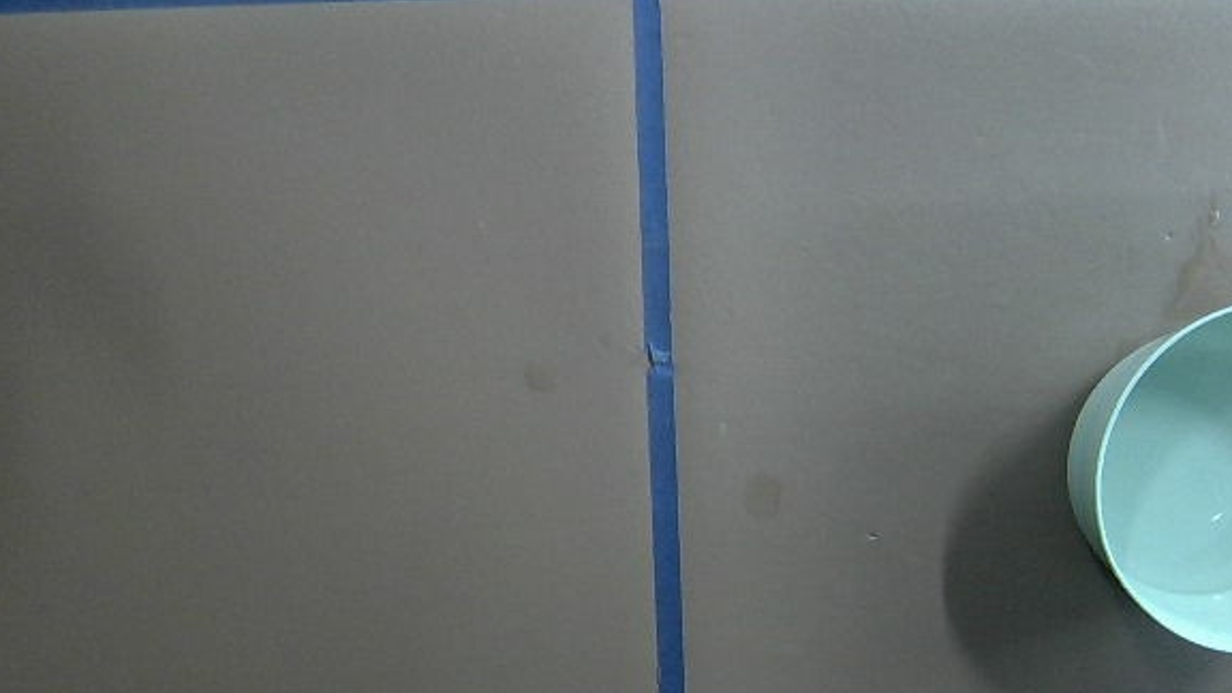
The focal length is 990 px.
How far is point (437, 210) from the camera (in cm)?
34.8
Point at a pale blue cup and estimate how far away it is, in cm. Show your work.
Pixel: (1190, 450)
Edges: (1189, 326), (1189, 638)
Size in the image = 638 - 326 = 312 px
True size ≈ 11.1 cm
Depth = focal length * true size / size in the image = 990 * 11.1 / 312 = 35.2 cm
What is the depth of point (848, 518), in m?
0.365
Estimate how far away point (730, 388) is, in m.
0.359
